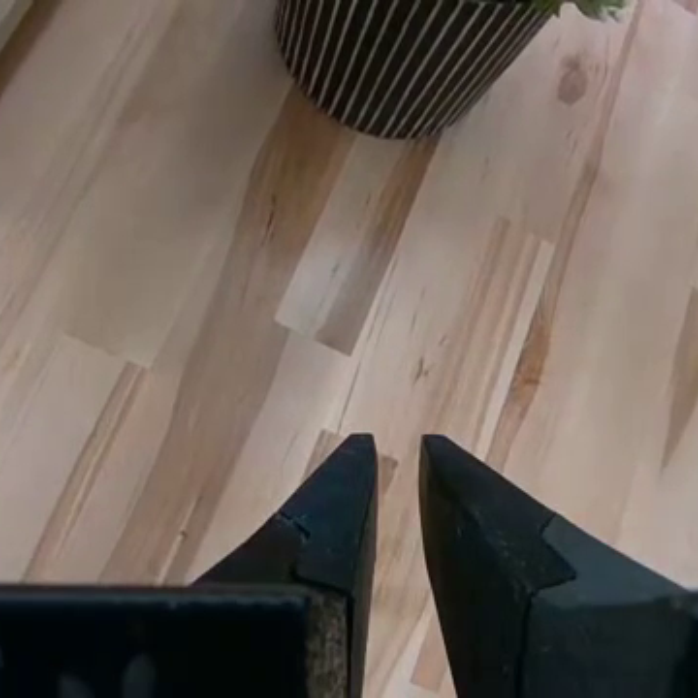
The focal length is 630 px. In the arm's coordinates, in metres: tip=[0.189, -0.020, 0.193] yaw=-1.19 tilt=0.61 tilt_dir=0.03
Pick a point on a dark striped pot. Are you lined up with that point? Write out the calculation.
Dark striped pot: pixel (396, 61)
Spot straight below the gripper: (271, 485)
Gap right in the image ~ 0.043 m
Gap up in the image ~ 0.188 m
Image right, in the arm's axes = (cos(yaw), sin(yaw)) = (cos(-1.19), sin(-1.19)) = (0.372, -0.928)
Image up, in the arm's axes = (-sin(yaw), cos(yaw)) = (0.928, 0.372)
Move = gap right * image right + gap up * image up = 0.043 * (0.372, -0.928) + 0.188 * (0.928, 0.372) = (0.190, 0.030) m
New position = tip + move = (0.189, -0.020) + (0.190, 0.030) = (0.379, 0.010) m
Length of the move = sqrt(0.190**2 + 0.030**2) = 0.192 m
Lined up (within 0.02 m)? 0.192 >= 0.02, so no
